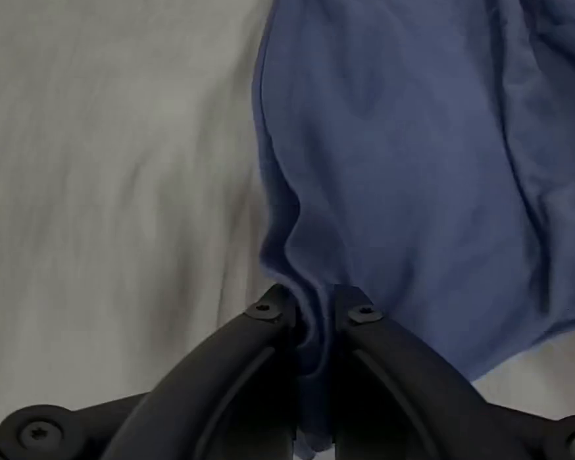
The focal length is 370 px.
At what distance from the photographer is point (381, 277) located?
0.152m

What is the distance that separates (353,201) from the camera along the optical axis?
0.168 m

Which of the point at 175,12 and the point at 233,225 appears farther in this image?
the point at 175,12

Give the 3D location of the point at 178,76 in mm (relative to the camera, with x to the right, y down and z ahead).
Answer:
(-64, -85, 197)

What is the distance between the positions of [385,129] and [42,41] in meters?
0.229

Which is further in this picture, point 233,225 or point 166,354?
point 233,225

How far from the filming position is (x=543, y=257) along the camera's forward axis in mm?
162

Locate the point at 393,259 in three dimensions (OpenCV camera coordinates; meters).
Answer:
(0.044, 0.014, 0.156)

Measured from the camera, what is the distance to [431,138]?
18.6 centimetres

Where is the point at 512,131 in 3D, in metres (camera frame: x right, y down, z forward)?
(0.135, -0.052, 0.193)

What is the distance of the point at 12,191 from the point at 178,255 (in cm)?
9.4

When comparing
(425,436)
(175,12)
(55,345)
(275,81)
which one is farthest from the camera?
(175,12)

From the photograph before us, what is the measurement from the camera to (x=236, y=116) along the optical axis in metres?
0.191

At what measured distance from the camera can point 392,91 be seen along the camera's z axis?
196mm

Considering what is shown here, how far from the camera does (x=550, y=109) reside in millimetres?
203

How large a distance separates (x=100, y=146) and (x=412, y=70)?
0.607ft

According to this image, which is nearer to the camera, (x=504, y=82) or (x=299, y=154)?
(x=299, y=154)

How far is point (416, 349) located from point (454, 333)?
79 millimetres

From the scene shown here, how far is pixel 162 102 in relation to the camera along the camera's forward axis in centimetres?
18.9

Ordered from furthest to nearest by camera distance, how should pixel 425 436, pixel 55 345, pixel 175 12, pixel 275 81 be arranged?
pixel 175 12 → pixel 275 81 → pixel 55 345 → pixel 425 436

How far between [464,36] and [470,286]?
0.622ft

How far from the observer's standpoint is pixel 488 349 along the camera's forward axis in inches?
5.78

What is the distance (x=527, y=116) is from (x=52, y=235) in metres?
0.274
